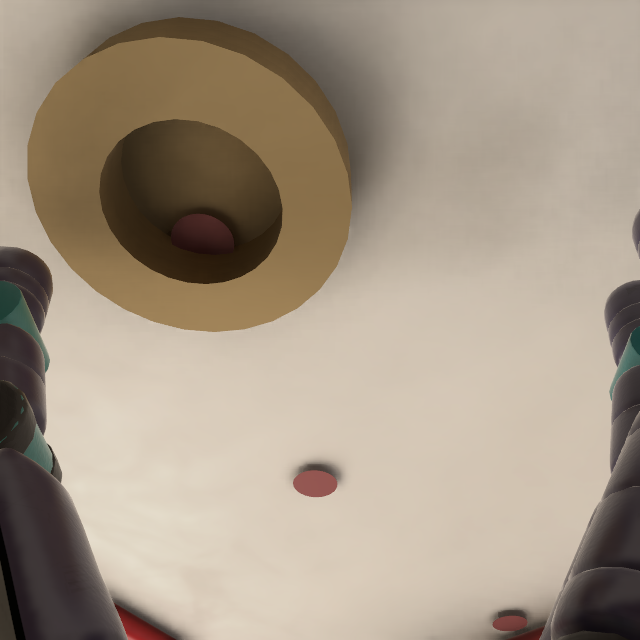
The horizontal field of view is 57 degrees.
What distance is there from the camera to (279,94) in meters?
0.11

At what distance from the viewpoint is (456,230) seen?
0.15 metres

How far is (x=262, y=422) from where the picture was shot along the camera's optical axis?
0.20 metres

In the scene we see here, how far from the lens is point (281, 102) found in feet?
0.37

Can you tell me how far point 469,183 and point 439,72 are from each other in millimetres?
27

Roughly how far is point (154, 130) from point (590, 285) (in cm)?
11.8

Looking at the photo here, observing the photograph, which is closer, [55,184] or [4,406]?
[4,406]

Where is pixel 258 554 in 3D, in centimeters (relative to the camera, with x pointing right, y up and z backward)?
(-2.6, -9.9, -24.9)

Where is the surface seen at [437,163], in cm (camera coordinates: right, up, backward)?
(2.7, 3.7, -13.7)

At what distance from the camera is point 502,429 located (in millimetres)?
195

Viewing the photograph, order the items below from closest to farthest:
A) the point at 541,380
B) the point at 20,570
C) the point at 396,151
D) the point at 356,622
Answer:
the point at 20,570 → the point at 396,151 → the point at 541,380 → the point at 356,622

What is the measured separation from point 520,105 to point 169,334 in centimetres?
11.1

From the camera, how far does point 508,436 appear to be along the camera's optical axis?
0.645 feet

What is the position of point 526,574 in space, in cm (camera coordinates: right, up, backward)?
(8.9, -10.9, -25.2)

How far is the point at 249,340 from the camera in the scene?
6.83 inches

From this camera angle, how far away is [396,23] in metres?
0.12

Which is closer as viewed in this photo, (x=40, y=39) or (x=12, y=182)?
(x=40, y=39)

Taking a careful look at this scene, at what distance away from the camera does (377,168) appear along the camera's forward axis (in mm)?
139

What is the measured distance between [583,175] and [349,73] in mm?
60

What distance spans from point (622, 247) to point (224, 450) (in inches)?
5.49

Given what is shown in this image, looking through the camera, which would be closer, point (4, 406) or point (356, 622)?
point (4, 406)

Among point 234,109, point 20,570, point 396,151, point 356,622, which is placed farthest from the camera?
point 356,622

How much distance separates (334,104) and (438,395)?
0.318ft
